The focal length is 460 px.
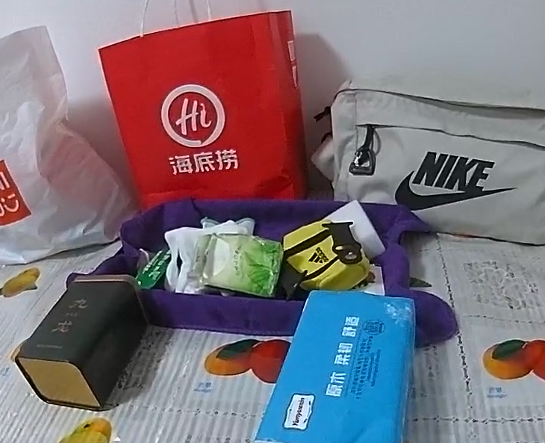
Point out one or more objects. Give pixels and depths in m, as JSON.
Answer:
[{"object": "blue tissue pack", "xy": [342, 382], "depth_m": 0.280}, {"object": "grey Nike pouch", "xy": [465, 168], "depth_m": 0.507}, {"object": "dark tea tin", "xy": [81, 344], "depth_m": 0.352}, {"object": "green tissue packet", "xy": [245, 264], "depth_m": 0.449}, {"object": "purple fabric tray", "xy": [234, 314], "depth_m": 0.422}, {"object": "white Miniso bag", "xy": [16, 153], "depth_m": 0.529}]

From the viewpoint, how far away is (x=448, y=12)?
0.593m

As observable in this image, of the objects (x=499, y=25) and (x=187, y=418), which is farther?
(x=499, y=25)

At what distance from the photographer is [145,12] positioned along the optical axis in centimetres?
63.6

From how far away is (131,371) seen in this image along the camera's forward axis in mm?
402

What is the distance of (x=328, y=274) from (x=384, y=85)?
0.902 ft

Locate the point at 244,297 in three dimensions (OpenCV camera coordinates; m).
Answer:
(-0.026, 0.069, 0.414)

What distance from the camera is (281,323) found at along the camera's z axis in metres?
0.410

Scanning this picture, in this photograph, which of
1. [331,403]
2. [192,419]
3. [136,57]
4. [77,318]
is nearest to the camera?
[331,403]

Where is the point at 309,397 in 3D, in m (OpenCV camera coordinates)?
(0.023, 0.111, 0.275)

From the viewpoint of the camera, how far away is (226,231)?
1.606 ft

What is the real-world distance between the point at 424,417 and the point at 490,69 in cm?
54.0

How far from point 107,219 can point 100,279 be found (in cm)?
21.2

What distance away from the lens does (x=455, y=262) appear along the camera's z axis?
0.487 m

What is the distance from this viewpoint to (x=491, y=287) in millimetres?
440

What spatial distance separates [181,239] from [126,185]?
24.3 cm

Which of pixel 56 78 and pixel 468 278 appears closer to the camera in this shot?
pixel 468 278

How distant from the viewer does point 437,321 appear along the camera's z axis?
383 mm
